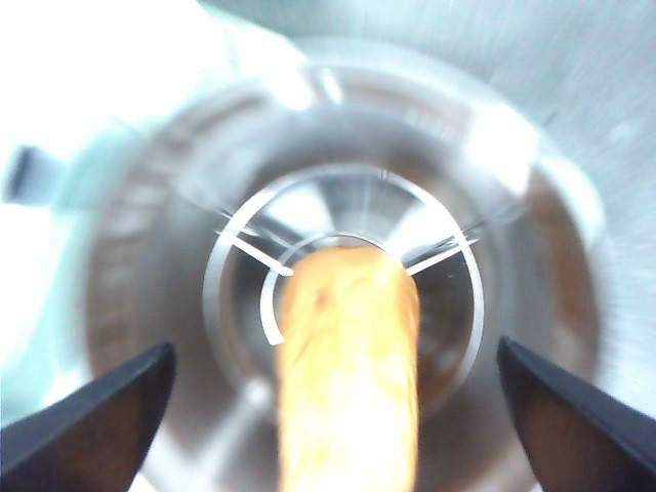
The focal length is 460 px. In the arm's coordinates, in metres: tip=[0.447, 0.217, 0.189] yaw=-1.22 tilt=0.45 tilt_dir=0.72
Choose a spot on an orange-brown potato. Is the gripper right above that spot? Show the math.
Orange-brown potato: at (349, 370)
Where the gripper would land: (346, 347)
Error right in the picture ~ 0.001 m
Error up in the picture ~ -0.007 m
Picture right, in the arm's axes = (cos(yaw), sin(yaw)) = (cos(-1.22), sin(-1.22)) = (0.344, -0.939)
Picture up, in the arm's axes = (-sin(yaw), cos(yaw)) = (0.939, 0.344)
Move = error right * picture right + error up * picture up = 0.001 * (0.344, -0.939) + (-0.007) * (0.939, 0.344) = (-0.006, -0.003) m
Goal = tip + move = (0.447, 0.217) + (-0.006, -0.003) = (0.441, 0.214) m
Distance to move = sqrt((-0.006)**2 + (-0.003)**2) = 0.007 m
Lined up (within 0.02 m)? 0.007 < 0.02, so yes
